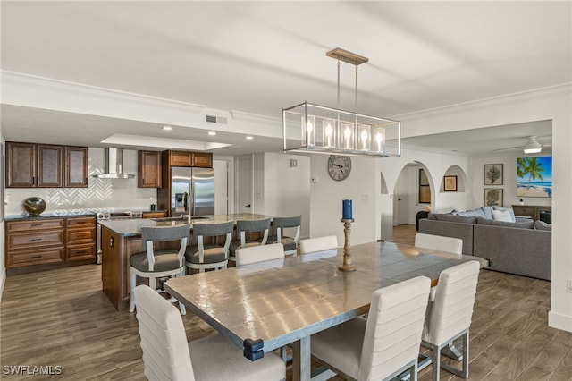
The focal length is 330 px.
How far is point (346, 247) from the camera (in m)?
2.398
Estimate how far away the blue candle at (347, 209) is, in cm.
235.7
